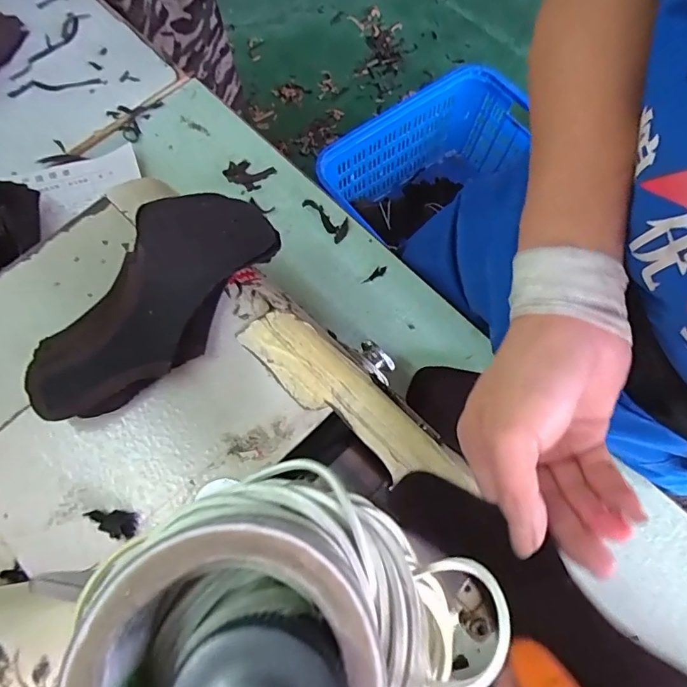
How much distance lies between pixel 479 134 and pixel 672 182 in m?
1.184

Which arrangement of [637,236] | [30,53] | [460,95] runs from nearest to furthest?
[637,236] < [30,53] < [460,95]

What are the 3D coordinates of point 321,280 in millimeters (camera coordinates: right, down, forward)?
(-22, -63, 476)

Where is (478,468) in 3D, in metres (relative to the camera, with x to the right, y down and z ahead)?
(0.073, 0.067, 0.258)

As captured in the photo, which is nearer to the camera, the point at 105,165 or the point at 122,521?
the point at 122,521

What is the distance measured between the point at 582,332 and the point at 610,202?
0.239 ft

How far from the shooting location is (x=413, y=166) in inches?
51.42

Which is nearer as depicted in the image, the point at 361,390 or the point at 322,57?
the point at 361,390

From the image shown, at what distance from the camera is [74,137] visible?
1.688 ft

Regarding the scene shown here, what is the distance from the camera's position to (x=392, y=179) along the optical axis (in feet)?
4.228

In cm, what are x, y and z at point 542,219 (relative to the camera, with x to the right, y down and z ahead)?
(10.6, -6.6, 25.5)

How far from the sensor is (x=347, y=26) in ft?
4.986

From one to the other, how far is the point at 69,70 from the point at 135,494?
51.0 centimetres

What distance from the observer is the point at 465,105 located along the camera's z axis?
1.228 m

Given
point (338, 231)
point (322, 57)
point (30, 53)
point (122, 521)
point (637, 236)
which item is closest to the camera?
point (637, 236)

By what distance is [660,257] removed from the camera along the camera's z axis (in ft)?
0.754

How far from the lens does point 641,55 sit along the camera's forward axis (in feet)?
0.780

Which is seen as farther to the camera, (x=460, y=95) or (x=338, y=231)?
(x=460, y=95)

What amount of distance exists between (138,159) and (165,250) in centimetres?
28.5

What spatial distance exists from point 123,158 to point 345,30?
1.305 meters

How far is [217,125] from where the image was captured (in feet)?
1.732

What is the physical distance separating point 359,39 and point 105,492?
1621mm

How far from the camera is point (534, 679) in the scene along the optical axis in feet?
0.680
